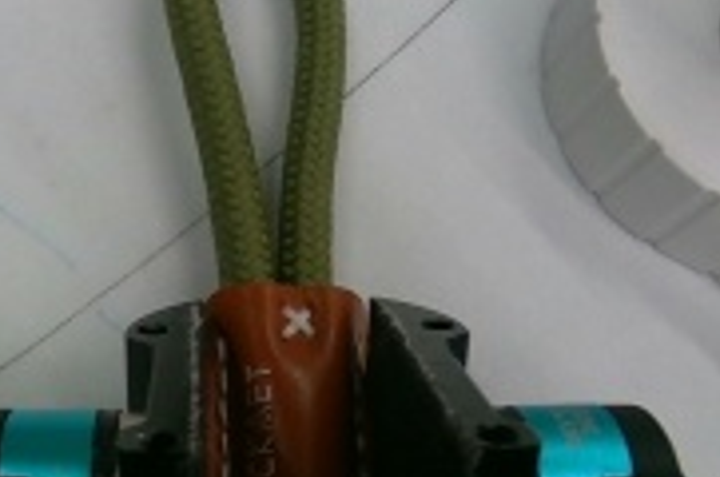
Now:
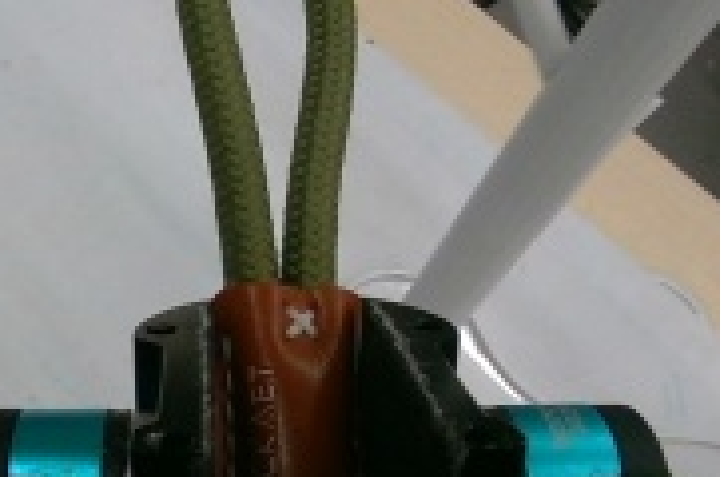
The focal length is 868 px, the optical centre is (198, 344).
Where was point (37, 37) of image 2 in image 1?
out of view
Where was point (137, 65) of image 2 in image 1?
out of view
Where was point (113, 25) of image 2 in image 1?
out of view
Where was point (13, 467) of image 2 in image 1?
on the gripper
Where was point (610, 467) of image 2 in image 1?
on the gripper
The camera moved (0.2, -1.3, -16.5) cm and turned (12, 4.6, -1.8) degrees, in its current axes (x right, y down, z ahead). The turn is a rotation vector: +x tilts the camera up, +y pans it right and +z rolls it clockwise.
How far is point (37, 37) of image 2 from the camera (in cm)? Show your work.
Same point in image 1: out of view, so can't triangulate
Depth: about 35.3 cm
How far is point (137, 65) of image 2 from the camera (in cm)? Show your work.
Same point in image 1: out of view, so can't triangulate
Depth: about 35.3 cm
